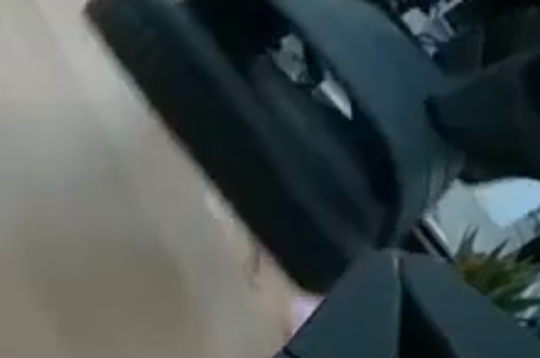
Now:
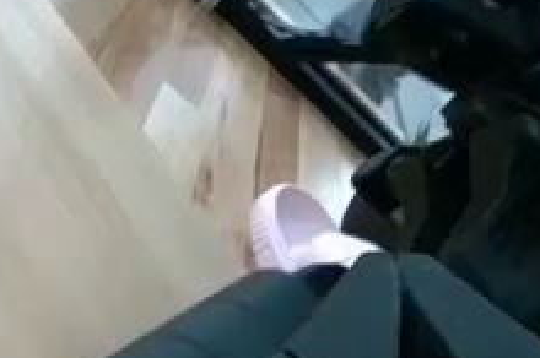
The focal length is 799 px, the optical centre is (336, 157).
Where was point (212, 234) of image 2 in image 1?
[258, 314]
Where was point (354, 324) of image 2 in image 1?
on the gripper
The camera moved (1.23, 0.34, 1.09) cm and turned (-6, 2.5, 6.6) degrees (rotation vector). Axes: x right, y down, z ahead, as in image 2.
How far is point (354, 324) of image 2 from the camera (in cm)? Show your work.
Match in image 1: it moves with the camera, so can't triangulate
Depth ≈ 8.0 cm
